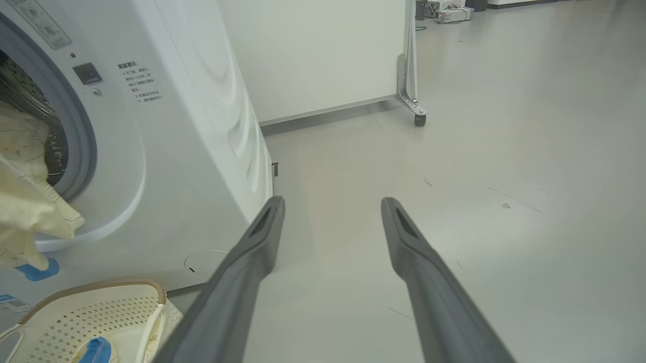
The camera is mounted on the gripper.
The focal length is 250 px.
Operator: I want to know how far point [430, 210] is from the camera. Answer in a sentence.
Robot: In this image, the depth of point [430, 210] is roughly 26.0 inches.
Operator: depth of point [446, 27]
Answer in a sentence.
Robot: The range from the camera to point [446, 27] is 88.5 inches.
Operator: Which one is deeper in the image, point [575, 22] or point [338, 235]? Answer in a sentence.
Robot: Between point [338, 235] and point [575, 22], the one lying at greater depth is point [575, 22].
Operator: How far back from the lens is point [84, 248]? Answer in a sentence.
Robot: The camera sees point [84, 248] at a depth of 16.3 inches.
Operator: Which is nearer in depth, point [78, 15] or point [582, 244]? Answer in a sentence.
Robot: Between point [78, 15] and point [582, 244], the one more in the foreground is point [78, 15].
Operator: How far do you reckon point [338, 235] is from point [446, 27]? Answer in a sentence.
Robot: Point [338, 235] and point [446, 27] sit about 99.2 inches from each other.
